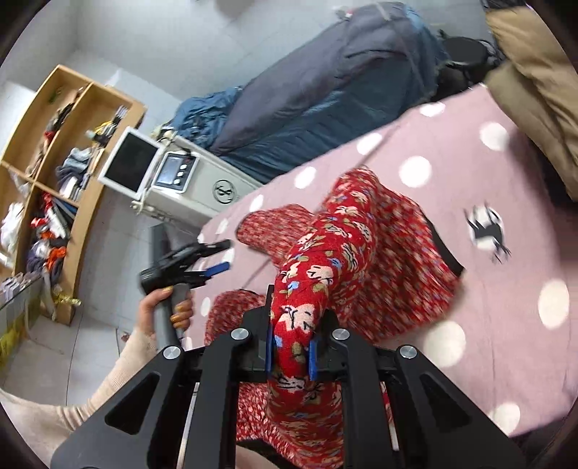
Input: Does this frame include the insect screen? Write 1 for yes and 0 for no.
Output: 0
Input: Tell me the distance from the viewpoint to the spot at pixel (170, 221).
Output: Close to 127.4 cm.
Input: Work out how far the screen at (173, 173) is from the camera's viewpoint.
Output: Roughly 107.7 cm from the viewpoint.
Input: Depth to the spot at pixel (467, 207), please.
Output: The spot at pixel (467, 207) sits about 28.9 cm away.
